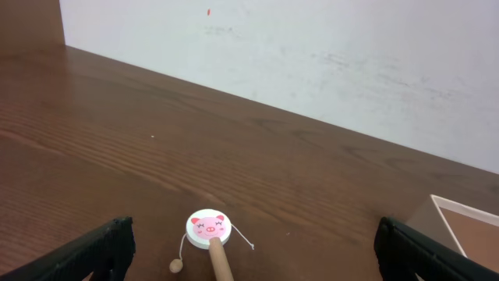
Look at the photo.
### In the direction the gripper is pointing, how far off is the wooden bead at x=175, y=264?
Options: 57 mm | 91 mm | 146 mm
91 mm

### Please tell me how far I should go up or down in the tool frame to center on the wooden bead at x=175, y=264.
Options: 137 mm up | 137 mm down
137 mm down

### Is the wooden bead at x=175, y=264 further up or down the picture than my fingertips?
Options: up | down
down

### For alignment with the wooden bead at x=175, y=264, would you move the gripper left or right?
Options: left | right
left

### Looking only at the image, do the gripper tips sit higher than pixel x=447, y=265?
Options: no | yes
yes

